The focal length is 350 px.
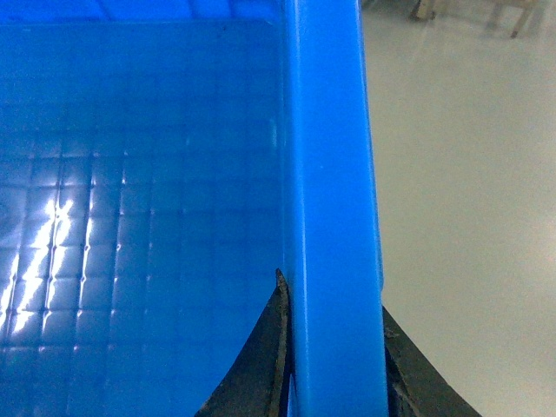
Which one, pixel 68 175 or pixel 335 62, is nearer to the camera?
pixel 335 62

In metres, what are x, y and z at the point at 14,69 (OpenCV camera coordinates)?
(-0.195, -0.106, 0.249)

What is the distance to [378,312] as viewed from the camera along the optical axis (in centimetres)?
6.7

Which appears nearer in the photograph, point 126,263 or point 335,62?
point 335,62

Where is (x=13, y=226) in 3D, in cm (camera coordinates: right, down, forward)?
(-18.0, 0.7, 22.9)

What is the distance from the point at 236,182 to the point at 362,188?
0.166 metres

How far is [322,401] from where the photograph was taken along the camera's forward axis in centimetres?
6.6

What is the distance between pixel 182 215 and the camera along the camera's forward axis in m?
0.226

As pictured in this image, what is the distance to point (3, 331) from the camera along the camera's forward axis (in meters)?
0.197

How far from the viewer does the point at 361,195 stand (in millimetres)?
70

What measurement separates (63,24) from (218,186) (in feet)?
0.551

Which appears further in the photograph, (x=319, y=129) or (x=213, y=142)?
(x=213, y=142)

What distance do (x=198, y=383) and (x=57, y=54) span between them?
247mm

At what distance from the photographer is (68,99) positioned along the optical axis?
0.245 m

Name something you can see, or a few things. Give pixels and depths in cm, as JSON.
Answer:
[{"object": "gridded box floor", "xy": [140, 218], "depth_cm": 22.7}]

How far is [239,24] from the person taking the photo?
247mm

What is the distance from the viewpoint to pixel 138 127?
0.787 ft

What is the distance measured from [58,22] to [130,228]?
162mm
